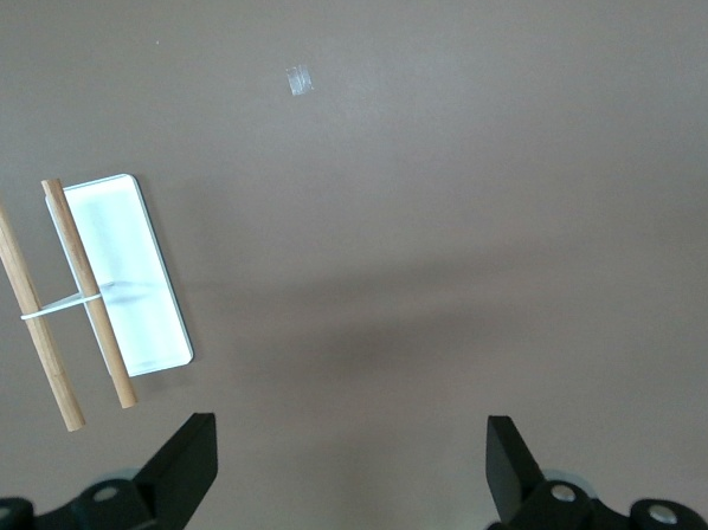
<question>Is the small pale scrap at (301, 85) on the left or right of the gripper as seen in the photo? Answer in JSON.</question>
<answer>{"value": "left"}</answer>
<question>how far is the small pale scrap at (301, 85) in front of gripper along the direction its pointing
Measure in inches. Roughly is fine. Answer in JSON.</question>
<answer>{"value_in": 15}</answer>
